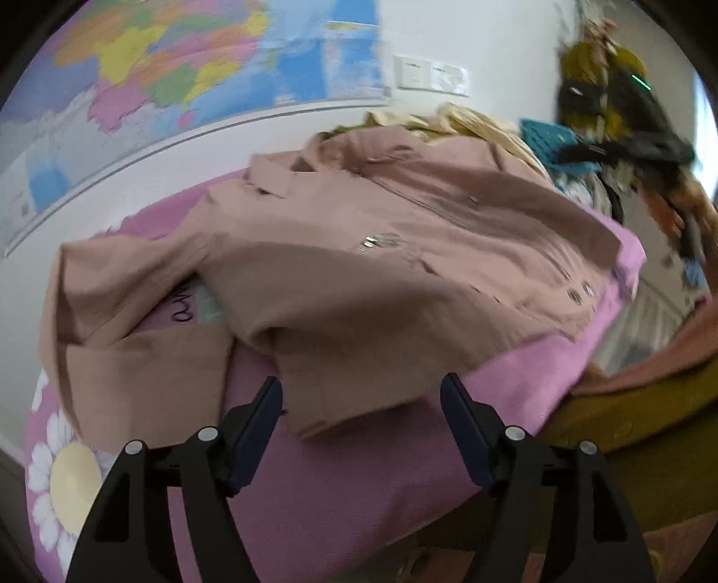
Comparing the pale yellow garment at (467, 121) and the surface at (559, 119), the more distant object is the surface at (559, 119).
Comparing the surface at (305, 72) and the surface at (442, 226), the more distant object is the surface at (305, 72).
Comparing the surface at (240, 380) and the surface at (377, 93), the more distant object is the surface at (377, 93).
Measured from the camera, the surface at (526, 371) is 6.3 in away.
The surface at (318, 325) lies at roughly 5.9 in from the camera.
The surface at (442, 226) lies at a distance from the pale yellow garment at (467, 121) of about 13.5 in.
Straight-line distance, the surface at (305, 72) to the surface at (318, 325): 20.0 in.
